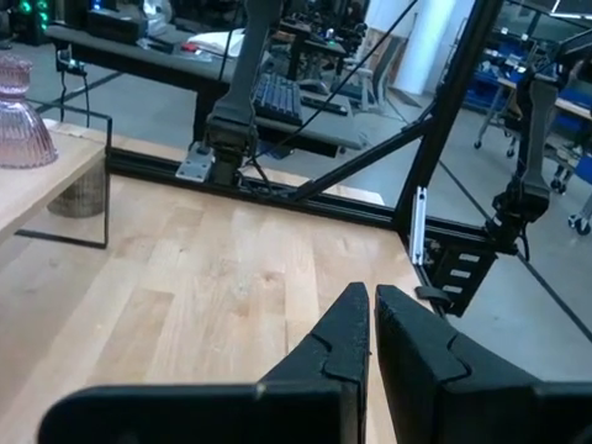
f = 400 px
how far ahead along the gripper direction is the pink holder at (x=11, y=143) 270 mm
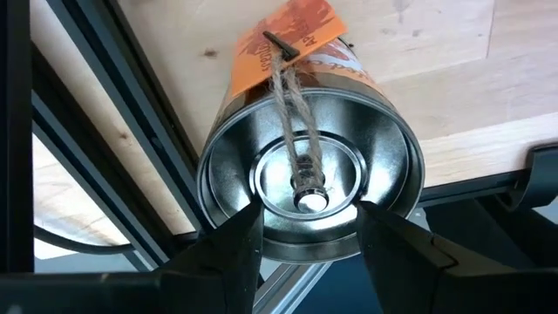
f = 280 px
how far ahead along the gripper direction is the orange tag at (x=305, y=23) 25 mm
